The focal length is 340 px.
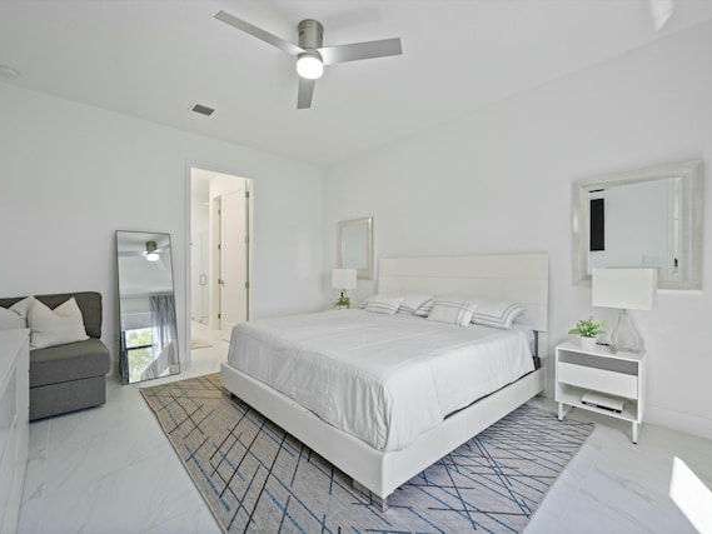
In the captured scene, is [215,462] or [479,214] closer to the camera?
[215,462]

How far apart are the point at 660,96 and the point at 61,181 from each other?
5.36 meters

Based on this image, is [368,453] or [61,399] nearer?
[368,453]

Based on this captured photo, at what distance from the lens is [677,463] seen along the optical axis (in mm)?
2154

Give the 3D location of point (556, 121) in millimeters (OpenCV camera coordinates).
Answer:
(1819, -1322, 3164)

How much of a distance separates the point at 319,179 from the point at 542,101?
11.3 feet

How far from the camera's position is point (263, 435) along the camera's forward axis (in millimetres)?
2398

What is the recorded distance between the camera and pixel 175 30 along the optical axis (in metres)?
2.40

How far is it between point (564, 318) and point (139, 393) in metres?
3.99

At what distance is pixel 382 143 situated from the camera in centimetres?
469

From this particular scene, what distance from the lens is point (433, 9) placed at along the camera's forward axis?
2240 mm

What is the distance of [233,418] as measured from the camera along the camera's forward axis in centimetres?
266

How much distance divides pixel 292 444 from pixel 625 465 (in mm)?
2076

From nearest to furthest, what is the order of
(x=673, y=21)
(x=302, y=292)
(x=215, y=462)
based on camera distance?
(x=215, y=462) → (x=673, y=21) → (x=302, y=292)

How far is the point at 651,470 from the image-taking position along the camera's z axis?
2.07 metres

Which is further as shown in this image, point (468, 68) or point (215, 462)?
point (468, 68)

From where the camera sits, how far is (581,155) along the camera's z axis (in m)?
3.03

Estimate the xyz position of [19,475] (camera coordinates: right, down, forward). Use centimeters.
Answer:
(-164, 102, 163)

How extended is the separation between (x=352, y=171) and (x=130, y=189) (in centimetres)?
293

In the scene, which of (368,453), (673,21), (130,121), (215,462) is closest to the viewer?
(368,453)

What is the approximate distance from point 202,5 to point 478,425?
3.27 meters

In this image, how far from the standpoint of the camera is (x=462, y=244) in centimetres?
386

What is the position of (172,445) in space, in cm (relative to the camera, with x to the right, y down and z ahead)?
(-123, 120, 226)
